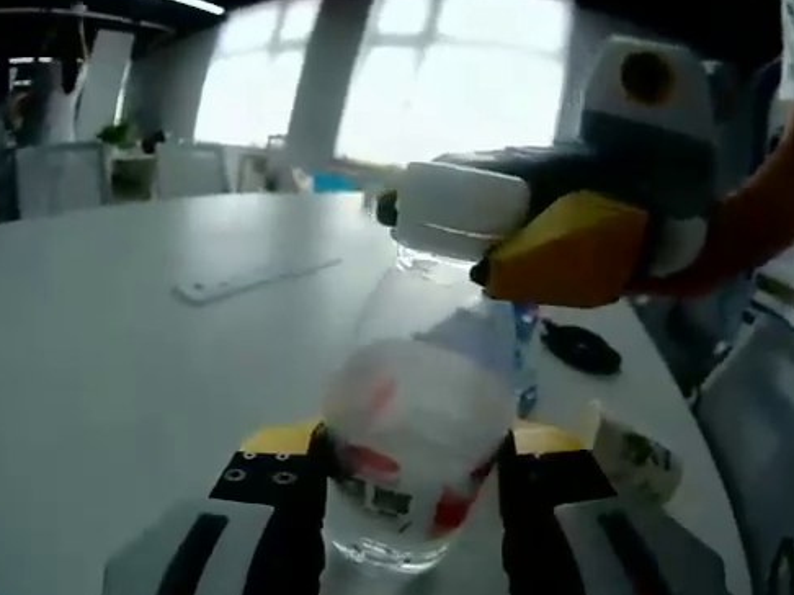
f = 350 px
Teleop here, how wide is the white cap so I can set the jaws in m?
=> Looks like 0.030 metres.
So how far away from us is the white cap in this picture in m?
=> The camera is 0.078 metres from the white cap.
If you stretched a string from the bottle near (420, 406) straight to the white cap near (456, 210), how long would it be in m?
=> Around 0.049 metres, point to point.
